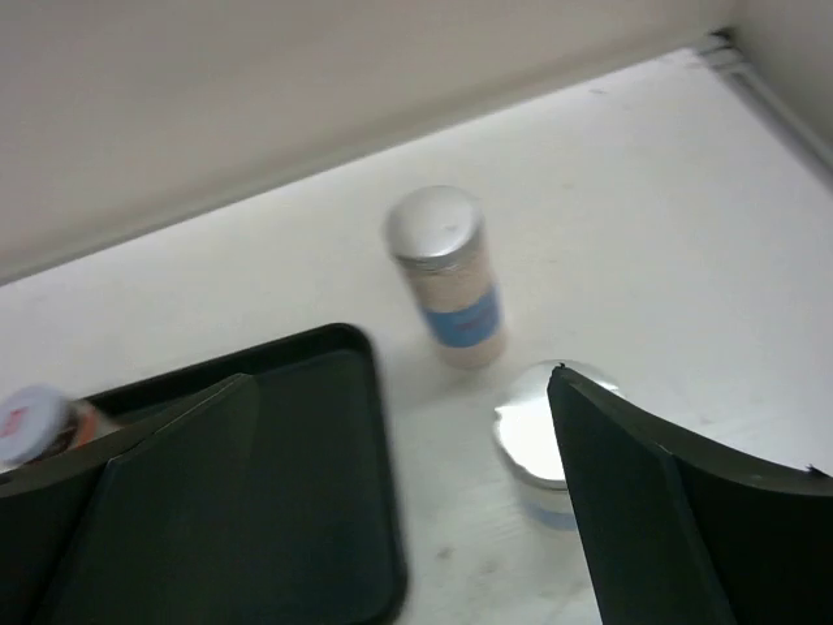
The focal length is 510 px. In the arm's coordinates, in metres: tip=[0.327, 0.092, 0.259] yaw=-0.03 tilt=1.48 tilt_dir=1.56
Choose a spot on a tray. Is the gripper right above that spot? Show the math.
Tray: pixel (319, 560)
Spot straight below the gripper: (510, 542)
Gap right in the image ≈ -0.136 m
Gap up in the image ≈ -0.004 m
Image right, in the arm's axes = (cos(yaw), sin(yaw)) = (cos(-0.03), sin(-0.03)) = (1.000, -0.030)
Image up, in the arm's axes = (-sin(yaw), cos(yaw)) = (0.030, 1.000)
Move = gap right × image right + gap up × image up = -0.136 × (1.000, -0.030) + (-0.004) × (0.030, 1.000) = (-0.136, 0.000) m
Target = tip + move = (0.327, 0.092) + (-0.136, 0.000) = (0.191, 0.092) m
Distance to move = √((-0.136)² + 0.000²) = 0.136 m
Lined up (within 0.02 m)? 0.136 ≥ 0.02, so no
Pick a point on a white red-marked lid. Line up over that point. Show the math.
White red-marked lid: pixel (33, 416)
Spot straight below the gripper: (510, 542)
Gap right in the image ≈ -0.329 m
Gap up in the image ≈ 0.088 m
Image right, in the arm's axes = (cos(yaw), sin(yaw)) = (cos(-0.03), sin(-0.03)) = (1.000, -0.030)
Image up, in the arm's axes = (-sin(yaw), cos(yaw)) = (0.030, 1.000)
Move = gap right × image right + gap up × image up = -0.329 × (1.000, -0.030) + 0.088 × (0.030, 1.000) = (-0.326, 0.098) m
Target = tip + move = (0.327, 0.092) + (-0.326, 0.098) = (0.001, 0.190) m
Distance to move = √((-0.326)² + 0.098²) = 0.340 m
Lined up before moving (within 0.02 m)? 0.340 ≥ 0.02, so no
